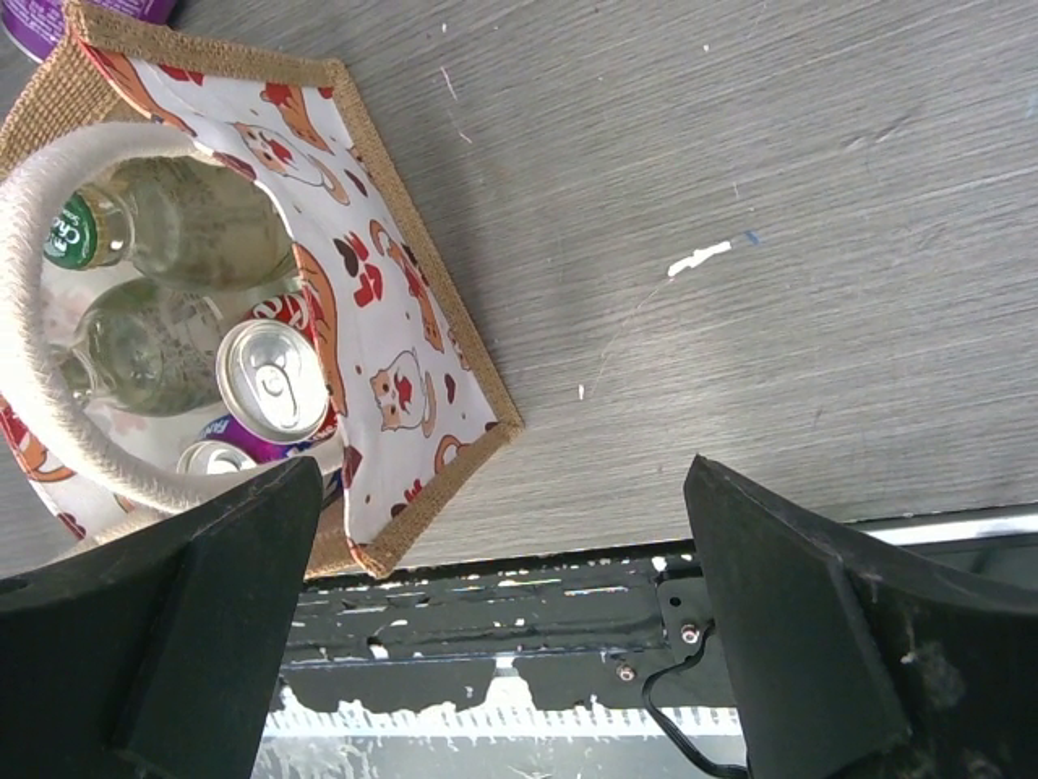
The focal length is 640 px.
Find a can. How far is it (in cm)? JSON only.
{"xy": [268, 369], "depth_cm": 25.8}
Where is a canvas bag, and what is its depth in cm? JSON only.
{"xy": [232, 88], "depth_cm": 25.6}
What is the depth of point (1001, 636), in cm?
5.3
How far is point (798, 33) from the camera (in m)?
0.268
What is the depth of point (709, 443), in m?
0.335
